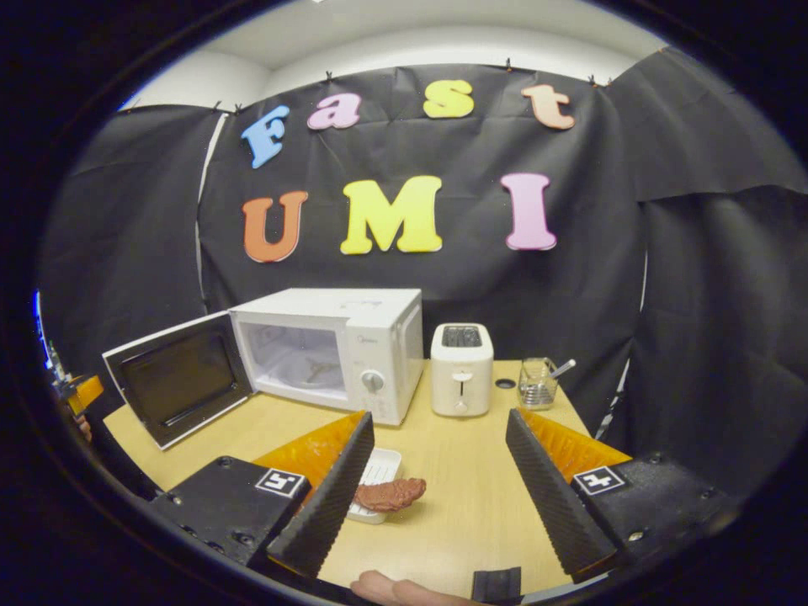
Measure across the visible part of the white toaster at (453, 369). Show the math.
Real size ≈ 12.2 cm
Opposite edges: (431, 369), (491, 369)
Size in the image = 491 − 431 = 60 px
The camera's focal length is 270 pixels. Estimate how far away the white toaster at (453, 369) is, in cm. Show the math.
Depth = focal length × real size ÷ size in the image = 270 × 12.2 ÷ 60 = 54.9 cm
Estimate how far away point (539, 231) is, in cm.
81.9
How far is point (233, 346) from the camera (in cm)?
52.0
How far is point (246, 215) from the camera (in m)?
0.85
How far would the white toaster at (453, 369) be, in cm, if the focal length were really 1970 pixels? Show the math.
Depth = focal length × real size ÷ size in the image = 1970 × 12.2 ÷ 60 = 400.6 cm
